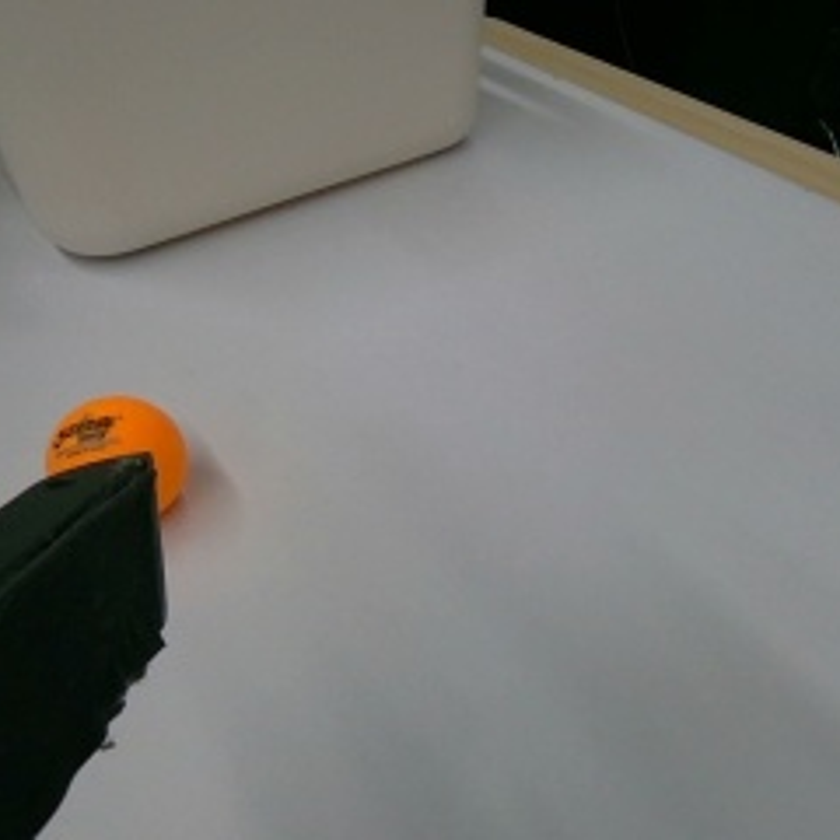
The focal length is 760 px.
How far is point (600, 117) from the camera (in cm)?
47.0
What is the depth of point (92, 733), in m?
0.07
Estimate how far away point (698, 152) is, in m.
0.44
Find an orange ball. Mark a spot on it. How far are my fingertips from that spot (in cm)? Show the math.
Where the fingertips would meet: at (514, 464), depth: about 11.2 cm
Orange ball: at (117, 428), depth: about 21.9 cm
Ahead = object depth - fingertip depth = 21.9 - 11.2 = 10.7 cm
Right of the fingertips: about -10.6 cm
Down from the fingertips: about -0.4 cm
Straight-line distance = sqrt(ahead^2 + right^2 + down^2) = sqrt(10.7^2 + (-10.6)^2 + (-0.4)^2) = 15.1 cm
